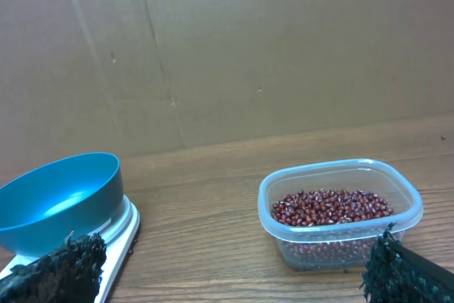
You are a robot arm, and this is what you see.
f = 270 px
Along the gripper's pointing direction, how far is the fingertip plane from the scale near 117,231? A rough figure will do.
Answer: 20 cm
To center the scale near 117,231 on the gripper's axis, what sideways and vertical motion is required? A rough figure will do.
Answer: left: 16 cm, down: 17 cm
